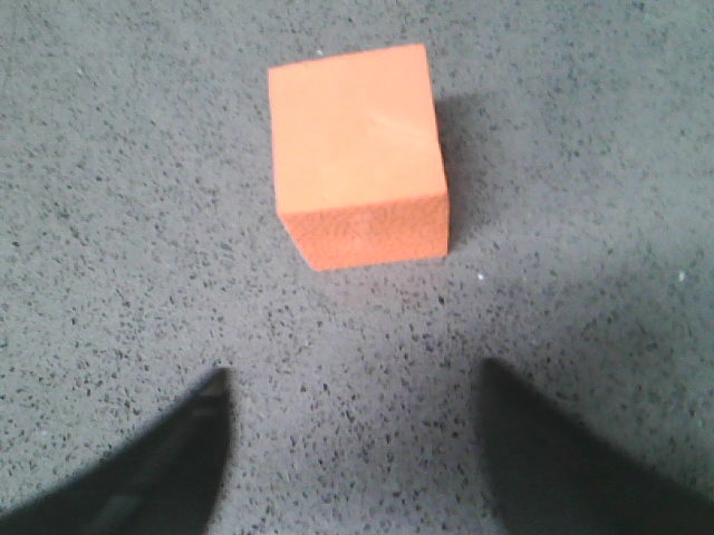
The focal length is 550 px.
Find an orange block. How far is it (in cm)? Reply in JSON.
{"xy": [363, 195], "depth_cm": 18.5}
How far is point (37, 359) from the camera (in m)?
0.24
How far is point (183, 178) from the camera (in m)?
0.27
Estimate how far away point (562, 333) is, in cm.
21.8
